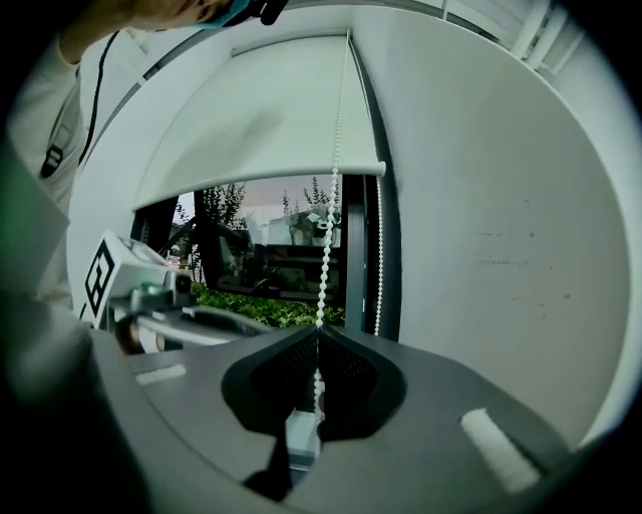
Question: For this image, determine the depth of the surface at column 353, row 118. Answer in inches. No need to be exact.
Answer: That's 8 in.

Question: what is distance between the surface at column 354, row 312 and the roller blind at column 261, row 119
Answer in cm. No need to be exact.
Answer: About 40 cm apart.

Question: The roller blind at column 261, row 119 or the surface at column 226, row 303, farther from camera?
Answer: The surface at column 226, row 303 lies farther out.

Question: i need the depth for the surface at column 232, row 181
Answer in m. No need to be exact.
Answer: Maybe 0.21 m.

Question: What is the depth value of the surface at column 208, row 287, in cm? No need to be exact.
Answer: I'd estimate 62 cm.

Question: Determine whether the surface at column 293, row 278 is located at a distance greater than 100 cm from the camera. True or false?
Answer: False.

